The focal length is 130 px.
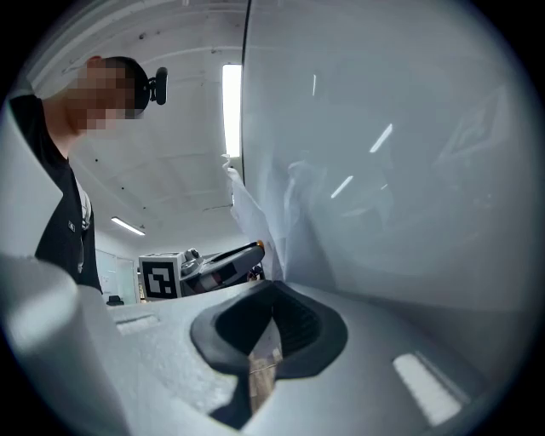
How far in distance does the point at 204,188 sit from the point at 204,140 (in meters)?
1.47

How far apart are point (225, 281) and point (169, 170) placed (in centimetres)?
341.1

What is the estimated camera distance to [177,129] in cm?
173.1

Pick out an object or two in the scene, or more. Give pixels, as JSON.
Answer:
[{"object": "paper", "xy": [260, 220]}]

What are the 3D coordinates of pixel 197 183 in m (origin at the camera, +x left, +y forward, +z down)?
(1.972, 3.041, -0.869)

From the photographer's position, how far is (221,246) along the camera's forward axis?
4328 mm

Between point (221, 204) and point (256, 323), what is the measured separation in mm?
4384

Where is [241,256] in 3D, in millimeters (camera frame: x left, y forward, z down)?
(47, 183, 60)

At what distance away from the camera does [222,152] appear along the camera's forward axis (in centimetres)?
250.4

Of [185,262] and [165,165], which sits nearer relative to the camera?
[185,262]

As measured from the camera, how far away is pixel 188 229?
4213 mm

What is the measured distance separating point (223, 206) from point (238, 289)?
14.571 feet

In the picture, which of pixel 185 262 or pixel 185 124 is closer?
pixel 185 262

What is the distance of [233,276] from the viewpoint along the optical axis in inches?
6.85

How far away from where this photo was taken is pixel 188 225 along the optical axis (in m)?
4.23

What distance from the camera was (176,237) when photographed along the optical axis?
13.209ft

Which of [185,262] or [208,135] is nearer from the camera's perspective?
[185,262]

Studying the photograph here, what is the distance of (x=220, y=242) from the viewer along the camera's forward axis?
171.77 inches
